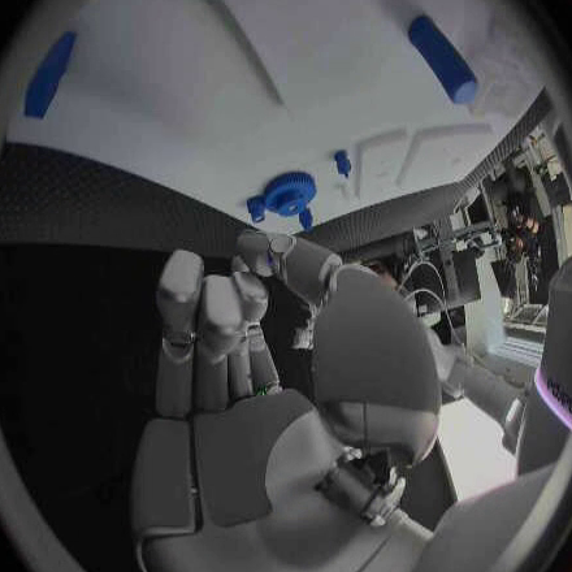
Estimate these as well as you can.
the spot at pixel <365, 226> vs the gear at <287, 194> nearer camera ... The gear at <287, 194>
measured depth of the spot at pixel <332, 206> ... 265 millimetres
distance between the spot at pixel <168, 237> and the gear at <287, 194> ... 172 millimetres
